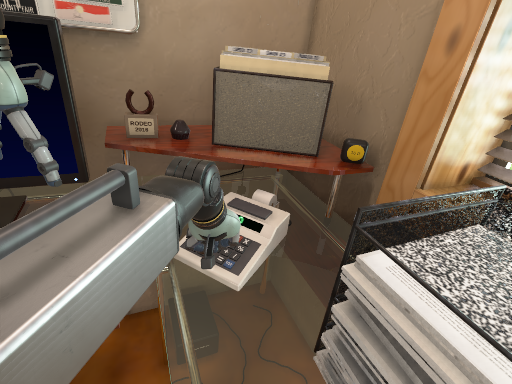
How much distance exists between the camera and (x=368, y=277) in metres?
0.36

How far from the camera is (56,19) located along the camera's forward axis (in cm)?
61.6

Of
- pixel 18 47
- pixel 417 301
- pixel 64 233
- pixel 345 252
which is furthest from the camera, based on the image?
pixel 18 47

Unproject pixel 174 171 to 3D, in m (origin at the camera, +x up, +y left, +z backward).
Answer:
(0.026, 0.104, -0.361)

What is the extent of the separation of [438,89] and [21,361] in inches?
31.14

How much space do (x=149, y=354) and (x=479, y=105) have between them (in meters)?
1.44

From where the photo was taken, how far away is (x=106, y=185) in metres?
0.22

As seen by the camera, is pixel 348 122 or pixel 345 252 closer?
pixel 345 252

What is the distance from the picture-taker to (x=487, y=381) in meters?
0.25

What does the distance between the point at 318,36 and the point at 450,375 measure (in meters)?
1.07

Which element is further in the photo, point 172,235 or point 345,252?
point 345,252

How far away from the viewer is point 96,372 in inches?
44.91

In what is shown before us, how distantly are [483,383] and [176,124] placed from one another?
2.790ft

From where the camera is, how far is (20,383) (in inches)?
5.89

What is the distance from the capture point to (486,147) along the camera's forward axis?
73.9cm

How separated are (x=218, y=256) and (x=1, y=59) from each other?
1.629 ft

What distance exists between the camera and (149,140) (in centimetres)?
85.2

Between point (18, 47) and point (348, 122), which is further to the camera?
point (348, 122)

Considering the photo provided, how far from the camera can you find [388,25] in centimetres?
76.2

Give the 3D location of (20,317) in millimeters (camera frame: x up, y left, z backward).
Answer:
(-68, 127, -153)

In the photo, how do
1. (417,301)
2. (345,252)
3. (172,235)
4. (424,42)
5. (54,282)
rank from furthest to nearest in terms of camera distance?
(424,42) > (345,252) > (417,301) > (172,235) > (54,282)

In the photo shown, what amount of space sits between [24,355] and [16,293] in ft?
0.12

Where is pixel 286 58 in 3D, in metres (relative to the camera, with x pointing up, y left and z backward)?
(0.361, -0.082, -0.767)
